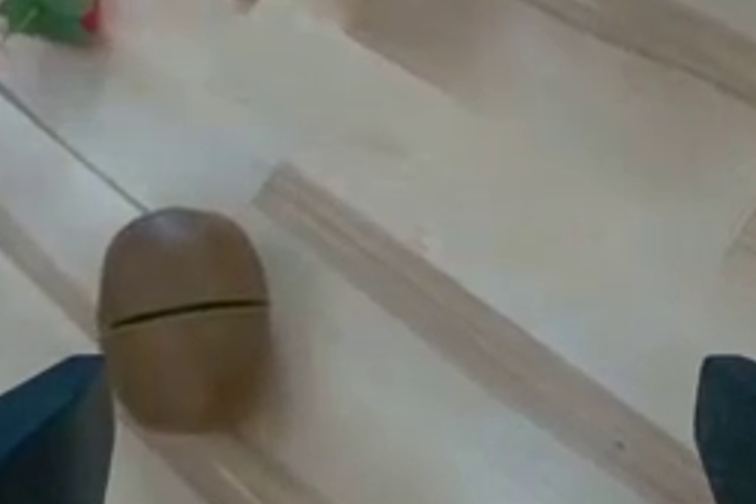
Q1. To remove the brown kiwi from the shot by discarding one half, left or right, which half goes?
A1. left

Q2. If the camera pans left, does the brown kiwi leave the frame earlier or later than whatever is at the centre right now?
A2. later

